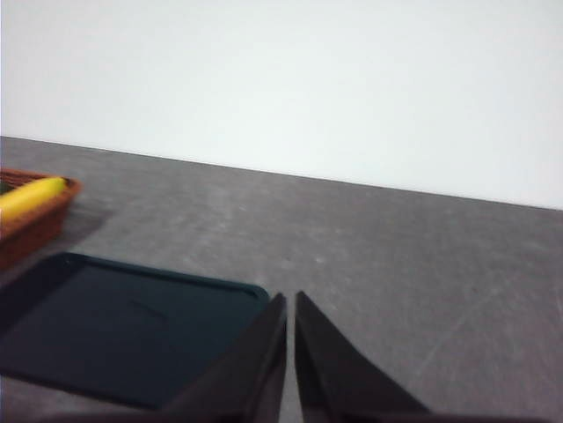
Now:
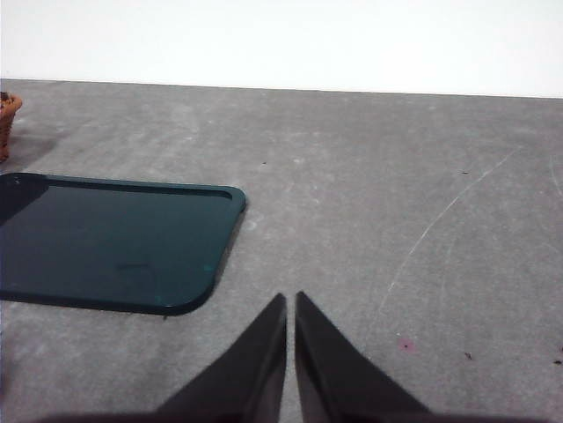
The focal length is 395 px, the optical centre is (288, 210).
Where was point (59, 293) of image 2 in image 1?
[100, 386]
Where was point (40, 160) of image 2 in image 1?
[89, 239]
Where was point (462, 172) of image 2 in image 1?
[471, 288]
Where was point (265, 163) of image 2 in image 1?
[288, 259]
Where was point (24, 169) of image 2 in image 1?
[74, 248]
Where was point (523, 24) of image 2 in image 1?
[539, 142]
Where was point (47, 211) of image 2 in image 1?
[94, 296]
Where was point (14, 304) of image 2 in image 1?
[59, 393]
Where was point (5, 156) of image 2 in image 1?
[59, 232]
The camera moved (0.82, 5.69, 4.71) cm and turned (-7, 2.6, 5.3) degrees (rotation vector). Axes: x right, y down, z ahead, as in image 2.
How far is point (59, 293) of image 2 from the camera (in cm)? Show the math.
Same point in image 1: (100, 386)
Lens distortion: small
With the camera's turn undone = (100, 386) rotated by (7, -2.6, -5.3) degrees = (102, 351)
Parallax in y = 351 - 293 = 58 px
Pixels from centre = 351 - 210 = 141 px
Depth = (focal length × move down - pixels from centre × move ahead) / parallax = (395 × 5.69 - 141 × 4.71) / 58 = (2247.55 - 664.11) / 58 = 1583.44 / 58 = 27.3 cm
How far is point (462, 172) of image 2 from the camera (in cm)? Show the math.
Same point in image 1: (471, 288)
Lens distortion: small
With the camera's turn undone = (471, 288) rotated by (7, -2.6, -5.3) degrees = (451, 222)
Parallax in y = 222 - 172 = 50 px
Pixels from centre = 222 - 210 = 12 px
Depth = (focal length × move down - pixels from centre × move ahead) / parallax = (395 × 5.69 - 12 × 4.71) / 50 = (2247.55 - 56.52) / 50 = 2191.03 / 50 = 43.8 cm
